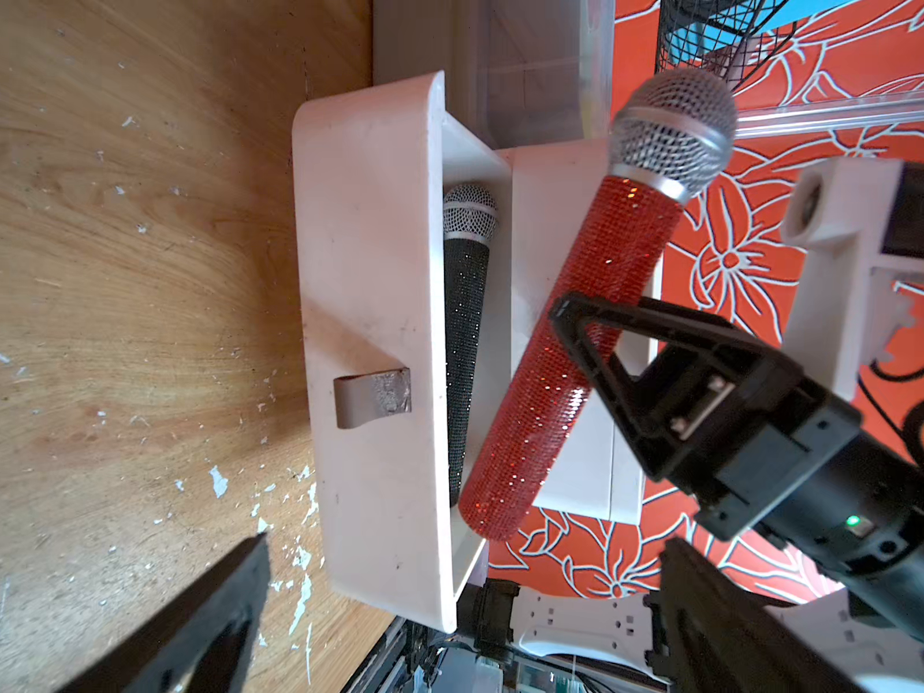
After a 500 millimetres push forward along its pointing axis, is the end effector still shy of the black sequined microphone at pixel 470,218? No.
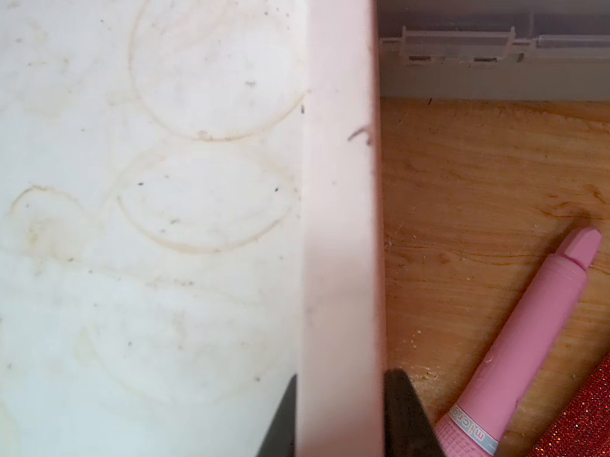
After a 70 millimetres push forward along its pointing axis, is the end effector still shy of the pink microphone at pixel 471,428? Yes.
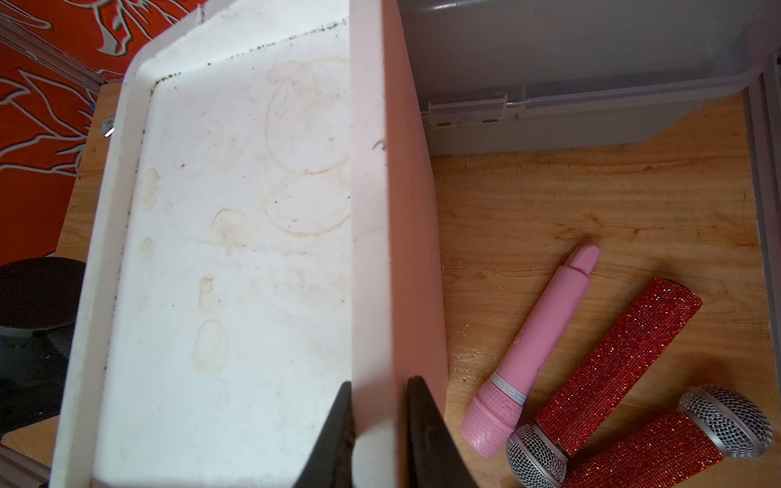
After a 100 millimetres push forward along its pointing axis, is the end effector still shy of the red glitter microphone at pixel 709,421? No.
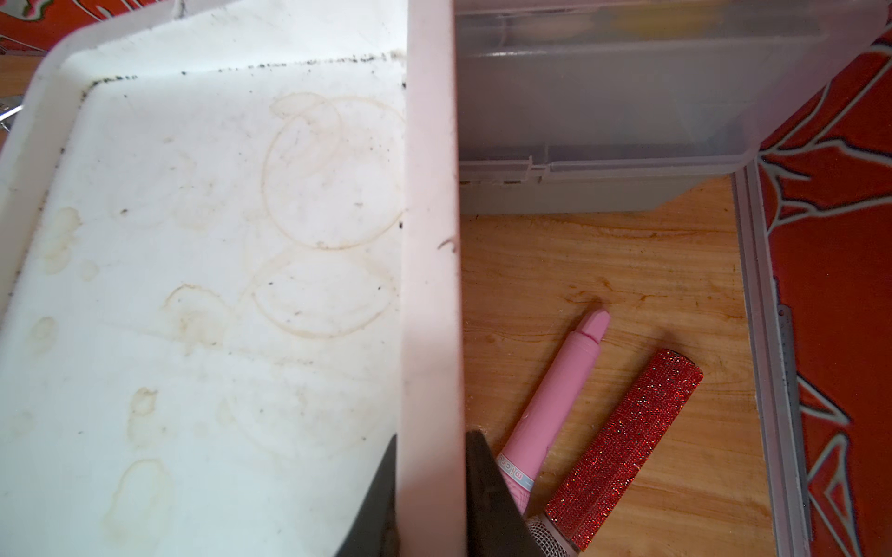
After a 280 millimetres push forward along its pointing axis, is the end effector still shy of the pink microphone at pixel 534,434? No.
